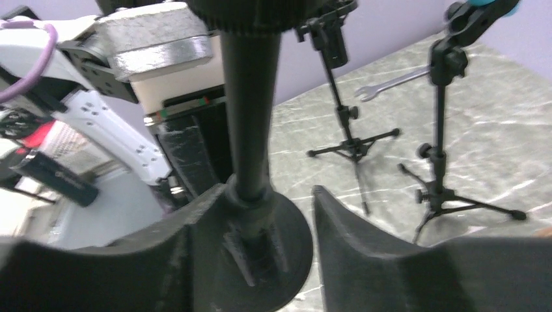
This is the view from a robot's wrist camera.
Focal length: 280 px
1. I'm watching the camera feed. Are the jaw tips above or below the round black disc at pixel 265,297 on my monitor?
Above.
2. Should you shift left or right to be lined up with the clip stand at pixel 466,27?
Right.
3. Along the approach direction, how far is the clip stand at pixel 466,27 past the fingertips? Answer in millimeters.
About 143 mm.
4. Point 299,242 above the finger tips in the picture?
No.
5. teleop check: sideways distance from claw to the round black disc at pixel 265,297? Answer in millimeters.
6 mm to the left.
